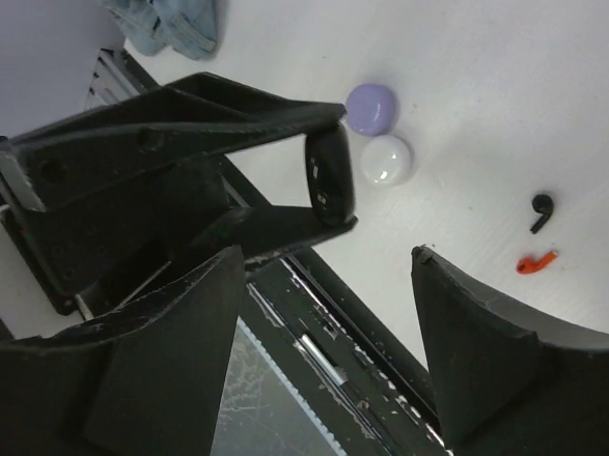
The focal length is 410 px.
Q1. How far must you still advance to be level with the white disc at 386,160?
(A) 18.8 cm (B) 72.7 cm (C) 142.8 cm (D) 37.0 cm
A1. A

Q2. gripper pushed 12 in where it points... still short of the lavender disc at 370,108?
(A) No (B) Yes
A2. A

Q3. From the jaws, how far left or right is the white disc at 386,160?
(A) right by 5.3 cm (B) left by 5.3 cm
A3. A

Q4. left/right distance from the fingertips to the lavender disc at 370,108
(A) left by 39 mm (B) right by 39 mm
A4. B

